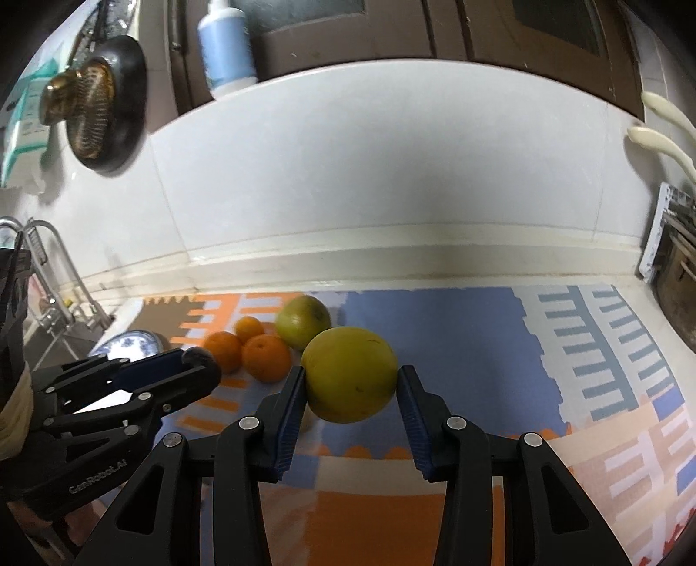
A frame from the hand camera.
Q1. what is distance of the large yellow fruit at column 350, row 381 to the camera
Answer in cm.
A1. 11.0

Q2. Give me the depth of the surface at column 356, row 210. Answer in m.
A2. 0.286

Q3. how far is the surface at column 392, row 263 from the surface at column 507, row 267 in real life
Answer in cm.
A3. 14.4

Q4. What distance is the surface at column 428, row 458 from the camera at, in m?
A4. 0.067

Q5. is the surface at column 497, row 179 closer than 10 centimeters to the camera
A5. No.

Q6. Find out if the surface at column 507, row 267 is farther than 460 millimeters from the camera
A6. No.

